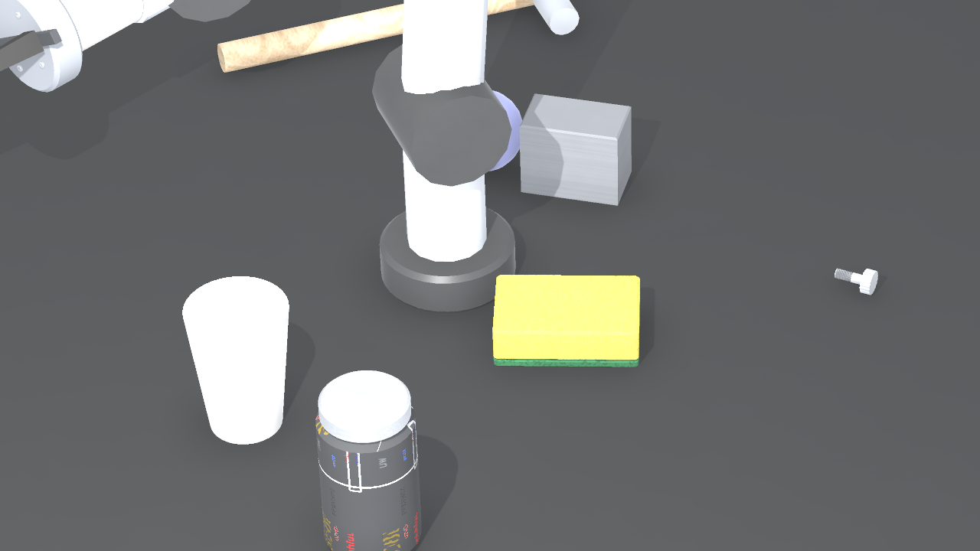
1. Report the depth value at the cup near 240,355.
241 centimetres
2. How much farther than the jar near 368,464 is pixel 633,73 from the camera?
53 centimetres
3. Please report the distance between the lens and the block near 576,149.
266 centimetres
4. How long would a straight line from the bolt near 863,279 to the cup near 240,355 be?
50 centimetres
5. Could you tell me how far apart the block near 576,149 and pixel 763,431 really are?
32 centimetres
